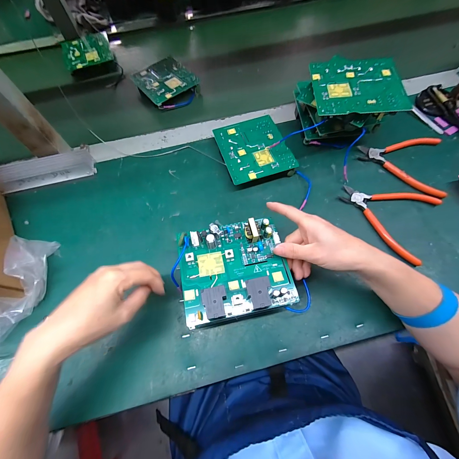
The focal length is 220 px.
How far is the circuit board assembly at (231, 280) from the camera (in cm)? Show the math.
Opposite edges: (181, 290), (287, 262)
True size parallel to the image plane ≈ 13.1 cm
Size in the image = √((287 - 181)² + (290 - 262)²) = 110 px
Depth = focal length × true size / size in the image = 220 × 13.1 / 110 = 26.2 cm
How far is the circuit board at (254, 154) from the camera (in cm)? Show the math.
Opposite edges: (223, 159), (285, 142)
True size parallel to the image plane ≈ 11.6 cm
Size in the image = √((285 - 223)² + (159 - 142)²) = 64 px
Depth = focal length × true size / size in the image = 220 × 11.6 / 64 = 39.9 cm
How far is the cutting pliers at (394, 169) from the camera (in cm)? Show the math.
Opposite edges: (357, 147), (446, 196)
True size parallel to the image plane ≈ 17.8 cm
Size in the image = √((446 - 357)² + (196 - 147)²) = 102 px
Depth = focal length × true size / size in the image = 220 × 17.8 / 102 = 38.4 cm
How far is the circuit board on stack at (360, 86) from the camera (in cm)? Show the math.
Opposite edges: (312, 88), (402, 82)
True size parallel to the image plane ≈ 13.8 cm
Size in the image = √((402 - 312)² + (88 - 82)²) = 90 px
Depth = focal length × true size / size in the image = 220 × 13.8 / 90 = 33.7 cm
